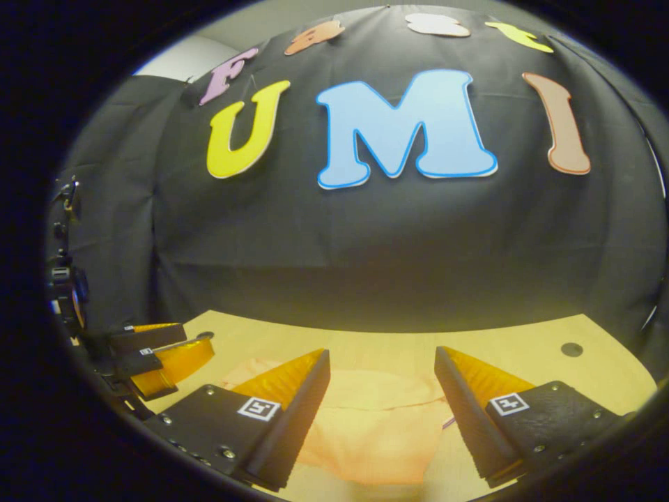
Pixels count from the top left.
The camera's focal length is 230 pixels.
Camera-wise, the spot at <386, 386> or the cloth wall at <385, 244>, which is closer?
spot at <386, 386>
Estimate the distance between the camera and the tabletop at <525, 341>. [mm] No need to be exact.
283
The spot at <433, 245> — depth? [mm] No need to be exact.
379
From where this photo was taken, how far away is the spot at <395, 291>? [mm] No need to be exact.
424
Which sits further from the lens, the spot at <473, 230> or the spot at <196, 211>?
spot at <196, 211>
